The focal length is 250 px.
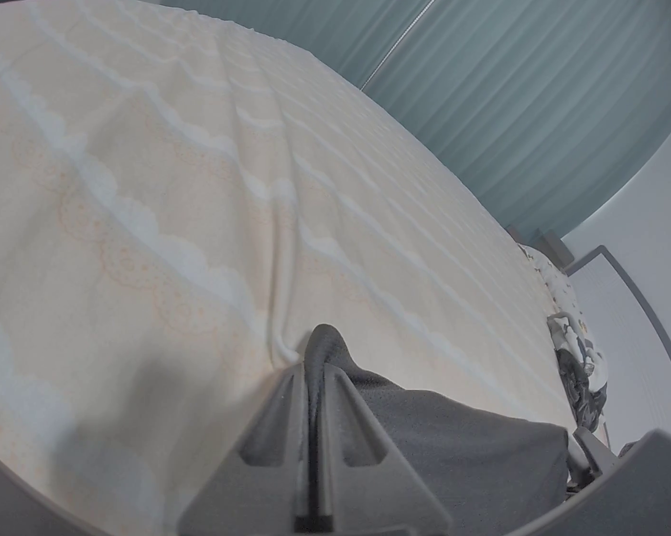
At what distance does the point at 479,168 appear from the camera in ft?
4.39

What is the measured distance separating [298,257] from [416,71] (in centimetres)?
148.9

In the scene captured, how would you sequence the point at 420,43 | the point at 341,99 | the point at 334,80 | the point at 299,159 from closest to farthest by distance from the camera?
the point at 299,159 → the point at 341,99 → the point at 334,80 → the point at 420,43

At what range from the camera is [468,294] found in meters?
0.28

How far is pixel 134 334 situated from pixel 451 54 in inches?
63.67

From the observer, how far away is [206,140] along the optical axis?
0.429 feet

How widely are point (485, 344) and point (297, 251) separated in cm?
22.9

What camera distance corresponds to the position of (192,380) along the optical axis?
0.07 m

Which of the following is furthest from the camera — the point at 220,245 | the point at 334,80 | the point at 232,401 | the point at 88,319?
the point at 334,80

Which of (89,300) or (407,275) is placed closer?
(89,300)

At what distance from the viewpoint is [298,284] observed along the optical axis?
0.12m

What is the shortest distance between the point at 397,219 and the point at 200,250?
213 mm

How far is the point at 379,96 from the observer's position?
1.21 meters

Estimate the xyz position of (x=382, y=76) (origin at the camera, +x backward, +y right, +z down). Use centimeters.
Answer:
(-113.1, 28.5, -104.9)

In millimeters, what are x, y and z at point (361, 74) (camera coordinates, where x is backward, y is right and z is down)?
(-1144, 167, -1074)

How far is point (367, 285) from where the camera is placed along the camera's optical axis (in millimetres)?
164

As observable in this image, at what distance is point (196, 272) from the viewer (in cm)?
8.9

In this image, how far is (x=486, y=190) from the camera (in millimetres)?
1417

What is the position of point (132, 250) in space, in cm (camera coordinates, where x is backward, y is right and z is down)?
(-7.4, -7.5, -0.5)

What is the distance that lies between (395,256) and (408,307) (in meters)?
0.05

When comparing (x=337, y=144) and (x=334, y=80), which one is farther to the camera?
(x=334, y=80)

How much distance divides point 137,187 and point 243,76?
0.802 feet

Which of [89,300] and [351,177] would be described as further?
[351,177]
